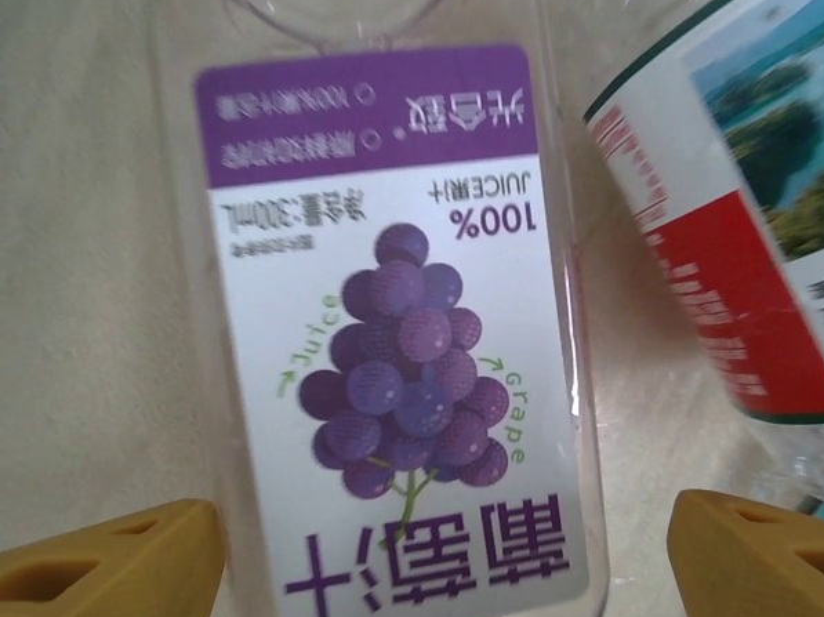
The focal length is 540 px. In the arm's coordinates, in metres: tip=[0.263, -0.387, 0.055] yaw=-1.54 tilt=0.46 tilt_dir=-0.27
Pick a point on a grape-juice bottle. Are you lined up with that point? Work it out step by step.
Grape-juice bottle: pixel (400, 395)
Going straight down, the gripper lands at: (440, 517)
Error right in the image ≈ -0.008 m
Error up in the image ≈ 0.022 m
Image right, in the arm's axes = (cos(yaw), sin(yaw)) = (cos(-1.54), sin(-1.54)) = (0.031, -1.000)
Image up, in the arm's axes = (-sin(yaw), cos(yaw)) = (1.000, 0.031)
Move = error right × image right + error up × image up = -0.008 × (0.031, -1.000) + 0.022 × (1.000, 0.031) = (0.022, 0.009) m
Target = tip + move = (0.263, -0.387) + (0.022, 0.009) = (0.285, -0.378) m
Distance to move = √(0.022² + 0.009²) = 0.024 m
Lined up (within 0.02 m)? 0.024 ≥ 0.02, so no
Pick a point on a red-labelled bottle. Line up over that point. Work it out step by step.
Red-labelled bottle: pixel (744, 228)
Going straight down, the gripper lands at: (440, 517)
Error right in the image ≈ 0.046 m
Error up in the image ≈ 0.049 m
Image right, in the arm's axes = (cos(yaw), sin(yaw)) = (cos(-1.54), sin(-1.54)) = (0.031, -1.000)
Image up, in the arm's axes = (-sin(yaw), cos(yaw)) = (1.000, 0.031)
Move = error right × image right + error up × image up = 0.046 × (0.031, -1.000) + 0.049 × (1.000, 0.031) = (0.050, -0.044) m
Target = tip + move = (0.263, -0.387) + (0.050, -0.044) = (0.313, -0.431) m
Distance to move = √(0.050² + (-0.044)²) = 0.067 m
Lined up already (within 0.02 m)? 0.067 ≥ 0.02, so no
